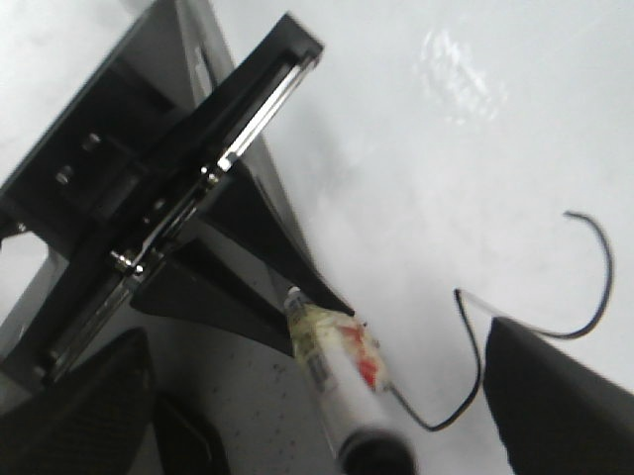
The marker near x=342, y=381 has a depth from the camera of 120 mm.
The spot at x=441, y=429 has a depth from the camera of 238 mm.
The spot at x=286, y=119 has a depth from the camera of 323 mm.
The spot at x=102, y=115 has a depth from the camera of 149 mm.
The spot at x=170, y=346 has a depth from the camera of 1215 mm.
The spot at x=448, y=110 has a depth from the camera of 249 mm.
